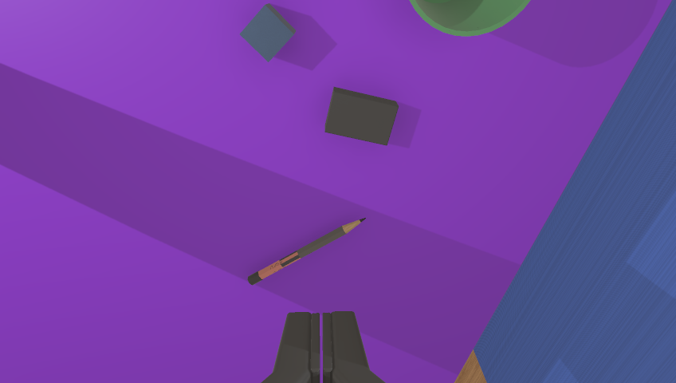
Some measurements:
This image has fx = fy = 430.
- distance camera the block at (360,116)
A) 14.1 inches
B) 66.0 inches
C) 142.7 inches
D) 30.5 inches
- A
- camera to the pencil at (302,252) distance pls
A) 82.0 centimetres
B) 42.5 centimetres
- B
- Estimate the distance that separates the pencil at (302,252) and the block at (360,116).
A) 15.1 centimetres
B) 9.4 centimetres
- A
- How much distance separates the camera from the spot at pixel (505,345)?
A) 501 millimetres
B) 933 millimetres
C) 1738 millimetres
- B
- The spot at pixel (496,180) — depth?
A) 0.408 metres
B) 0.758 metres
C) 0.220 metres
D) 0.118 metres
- A
